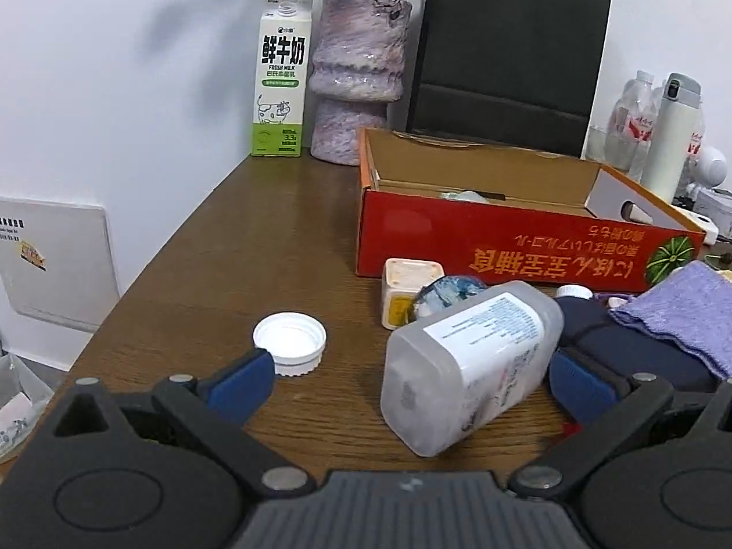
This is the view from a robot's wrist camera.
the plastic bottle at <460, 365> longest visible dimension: 10.1 centimetres
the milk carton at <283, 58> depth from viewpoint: 53.4 centimetres
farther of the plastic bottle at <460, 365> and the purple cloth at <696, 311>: the purple cloth
